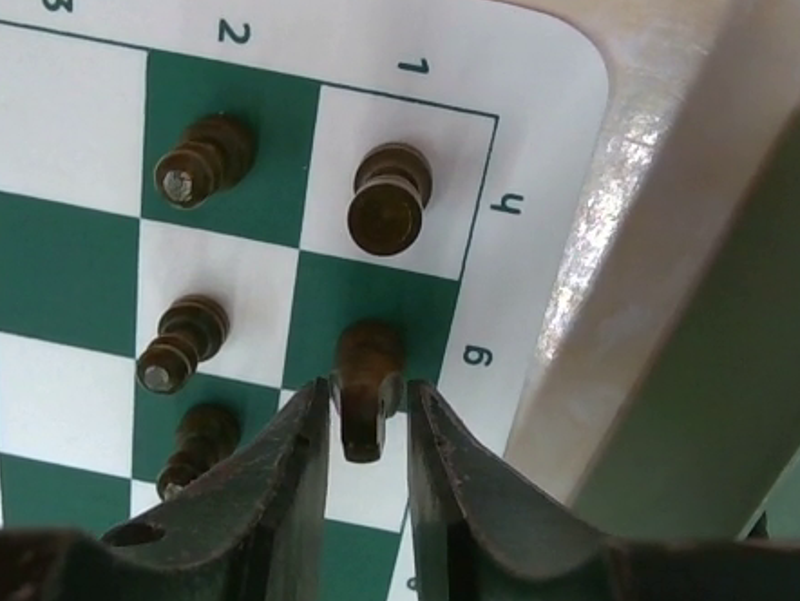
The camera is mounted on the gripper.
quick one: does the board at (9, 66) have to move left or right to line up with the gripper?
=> right
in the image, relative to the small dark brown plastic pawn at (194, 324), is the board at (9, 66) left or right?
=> left
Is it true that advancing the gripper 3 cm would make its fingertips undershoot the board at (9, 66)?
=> yes
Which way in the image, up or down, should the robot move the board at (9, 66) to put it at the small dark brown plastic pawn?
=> down
